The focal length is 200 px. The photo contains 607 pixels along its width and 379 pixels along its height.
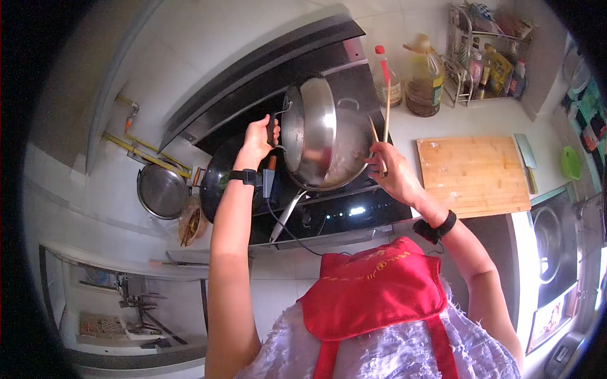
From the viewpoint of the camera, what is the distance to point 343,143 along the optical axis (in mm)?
657

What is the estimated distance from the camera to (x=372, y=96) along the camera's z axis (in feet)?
2.157

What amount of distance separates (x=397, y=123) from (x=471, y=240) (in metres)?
0.573

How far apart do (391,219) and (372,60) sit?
61.9 cm

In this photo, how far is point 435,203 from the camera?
0.346 metres

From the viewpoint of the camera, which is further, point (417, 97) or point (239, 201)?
point (417, 97)

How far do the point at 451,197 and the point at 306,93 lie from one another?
0.547 meters

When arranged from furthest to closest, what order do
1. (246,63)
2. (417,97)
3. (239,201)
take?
1. (417,97)
2. (246,63)
3. (239,201)

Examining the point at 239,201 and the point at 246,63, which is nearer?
the point at 239,201

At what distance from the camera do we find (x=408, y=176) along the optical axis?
0.355m

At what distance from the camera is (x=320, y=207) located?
2.400 ft

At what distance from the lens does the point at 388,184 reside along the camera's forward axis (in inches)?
14.67

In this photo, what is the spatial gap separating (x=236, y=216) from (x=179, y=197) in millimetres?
973

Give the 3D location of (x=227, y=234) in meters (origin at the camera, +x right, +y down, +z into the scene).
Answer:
(-0.170, 0.068, 0.326)

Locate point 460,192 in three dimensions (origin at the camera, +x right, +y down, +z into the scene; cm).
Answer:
(47.6, -2.0, 54.1)

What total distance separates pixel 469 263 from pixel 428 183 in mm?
354

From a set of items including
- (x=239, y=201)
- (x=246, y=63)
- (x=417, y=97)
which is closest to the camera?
(x=239, y=201)

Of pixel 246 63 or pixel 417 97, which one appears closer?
pixel 246 63

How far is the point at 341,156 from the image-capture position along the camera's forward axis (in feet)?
2.149

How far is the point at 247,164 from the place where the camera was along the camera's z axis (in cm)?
40.3

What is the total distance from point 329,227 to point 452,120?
2.230ft

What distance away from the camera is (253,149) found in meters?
0.416

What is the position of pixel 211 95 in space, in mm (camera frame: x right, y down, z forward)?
(-404, -383, 568)
